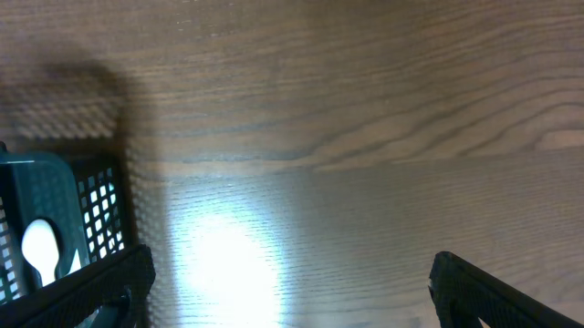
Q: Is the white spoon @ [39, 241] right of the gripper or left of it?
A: left
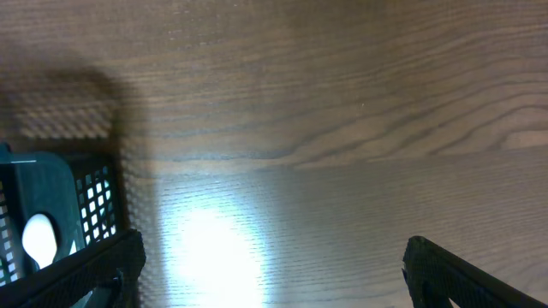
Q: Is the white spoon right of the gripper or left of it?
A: left
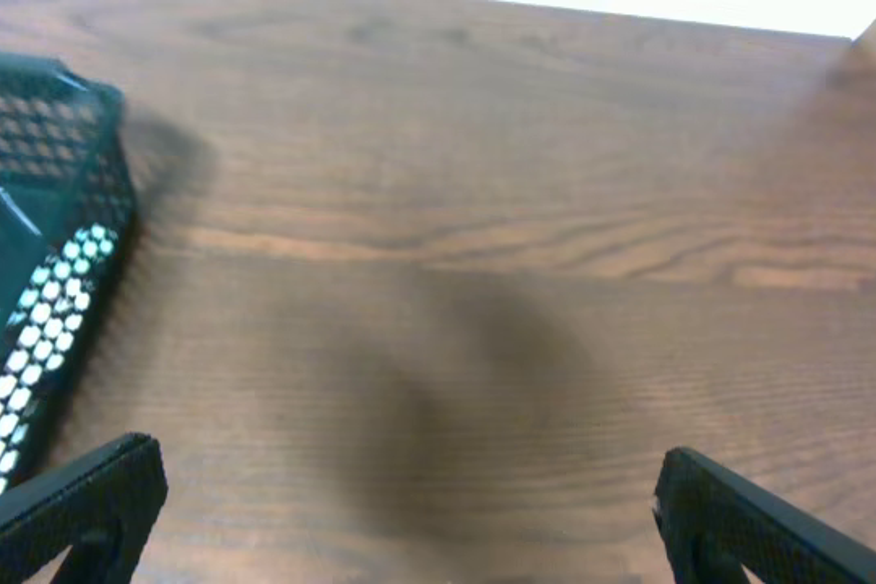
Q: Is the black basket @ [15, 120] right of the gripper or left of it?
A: left
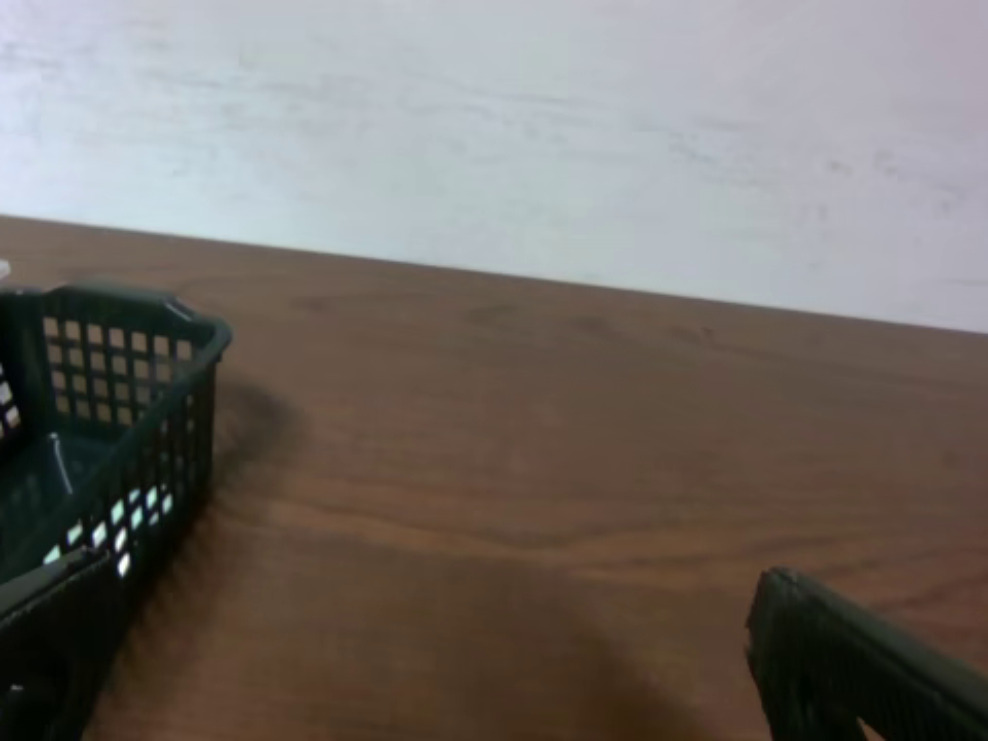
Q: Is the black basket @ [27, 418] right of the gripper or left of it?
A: left
